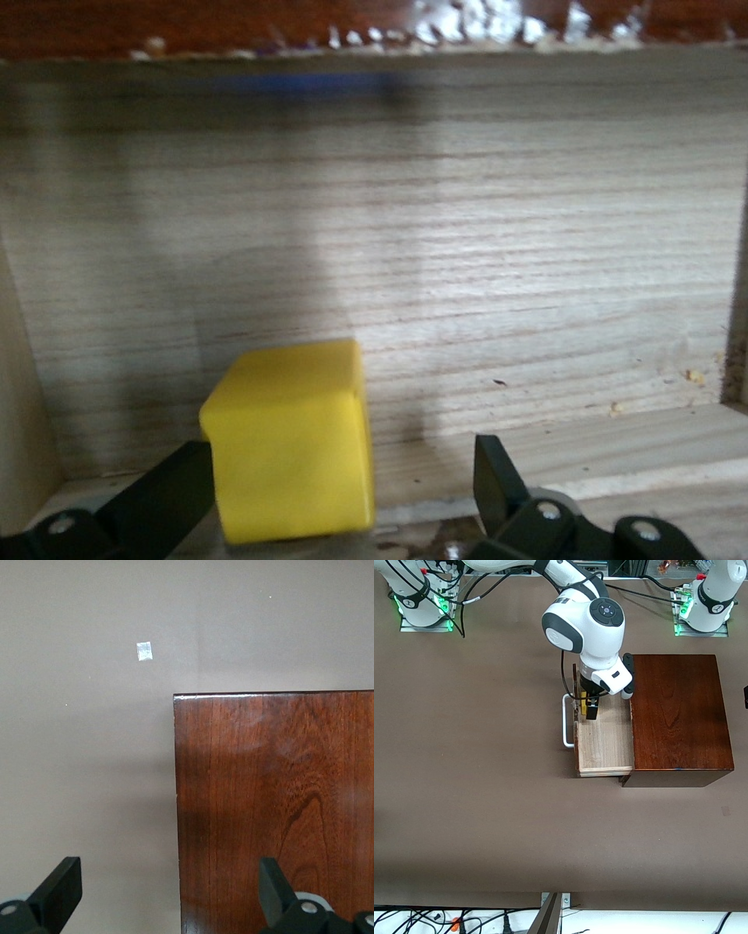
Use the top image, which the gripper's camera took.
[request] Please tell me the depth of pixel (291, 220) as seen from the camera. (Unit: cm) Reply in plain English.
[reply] That's 17.6 centimetres.
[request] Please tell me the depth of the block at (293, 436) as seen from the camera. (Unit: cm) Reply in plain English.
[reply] That's 14.0 centimetres.
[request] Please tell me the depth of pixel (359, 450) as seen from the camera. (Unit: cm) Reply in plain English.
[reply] That's 14.3 centimetres.
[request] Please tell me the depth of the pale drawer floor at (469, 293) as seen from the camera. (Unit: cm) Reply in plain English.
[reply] That's 18.9 centimetres.
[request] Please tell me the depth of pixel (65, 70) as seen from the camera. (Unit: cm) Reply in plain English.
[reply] That's 8.5 centimetres.
